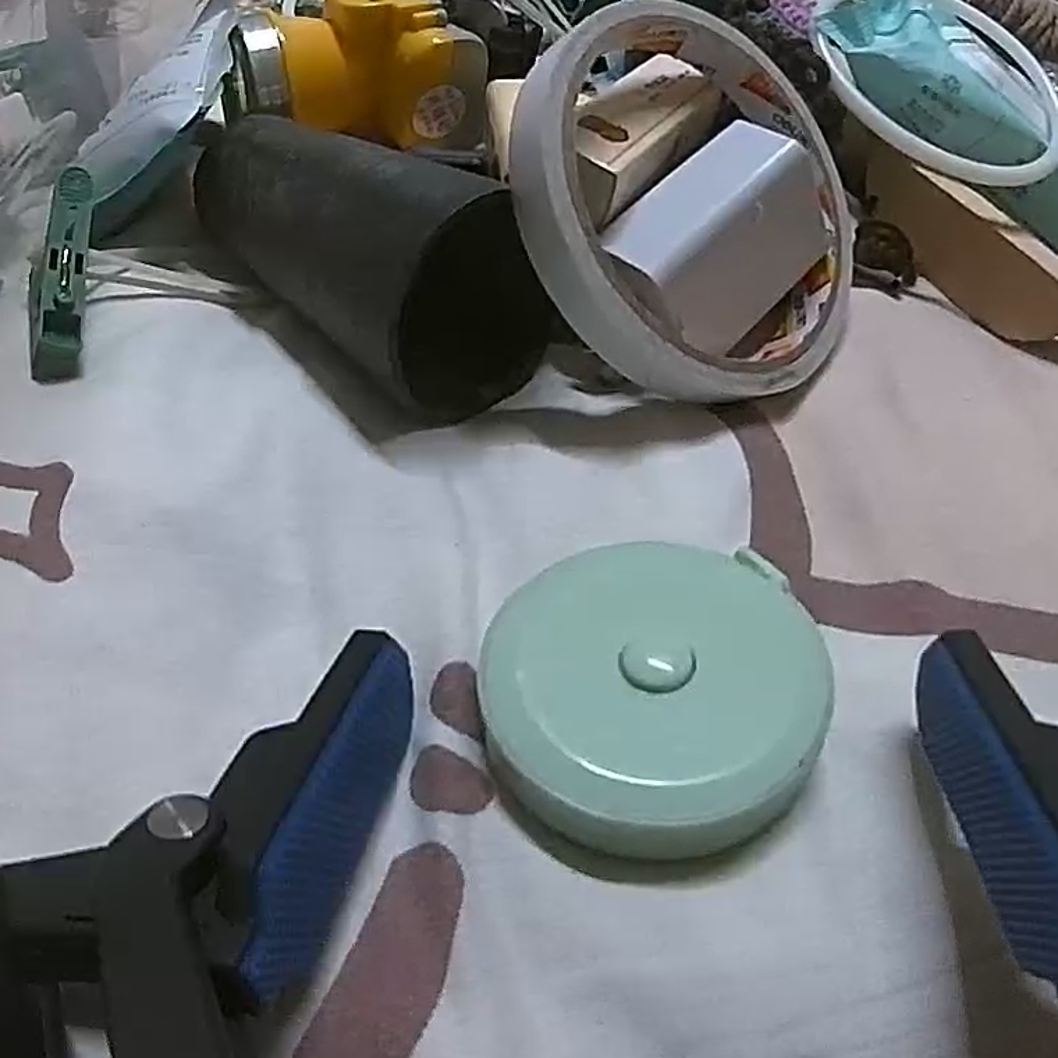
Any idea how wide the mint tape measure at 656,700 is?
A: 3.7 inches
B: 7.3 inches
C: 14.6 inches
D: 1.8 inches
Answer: D
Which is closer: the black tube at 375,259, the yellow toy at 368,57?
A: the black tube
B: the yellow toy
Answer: A
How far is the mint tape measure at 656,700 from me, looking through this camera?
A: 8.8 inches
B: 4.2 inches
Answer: B
